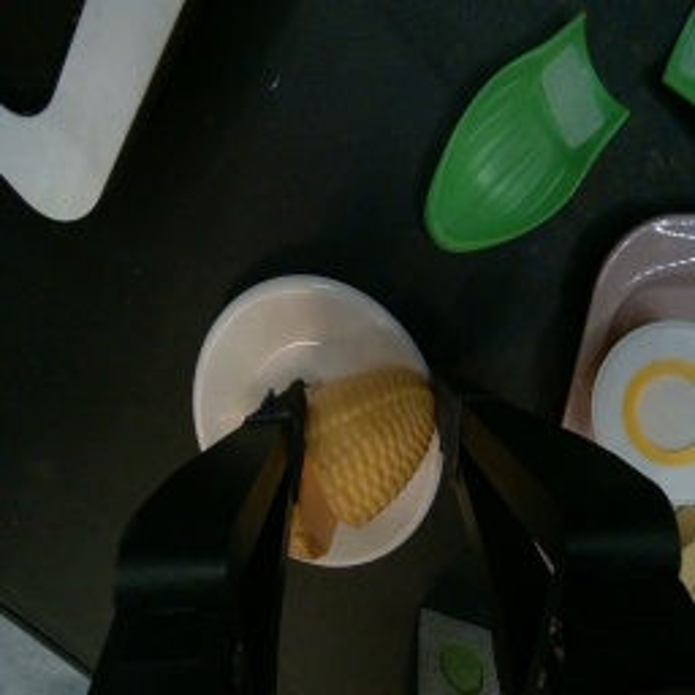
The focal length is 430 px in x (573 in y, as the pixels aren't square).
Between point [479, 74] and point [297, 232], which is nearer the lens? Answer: point [479, 74]
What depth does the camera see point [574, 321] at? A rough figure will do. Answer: about 6 inches
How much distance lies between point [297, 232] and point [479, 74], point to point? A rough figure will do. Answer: about 3 inches
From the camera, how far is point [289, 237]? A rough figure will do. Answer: about 6 inches
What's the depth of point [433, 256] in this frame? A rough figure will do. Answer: about 6 inches
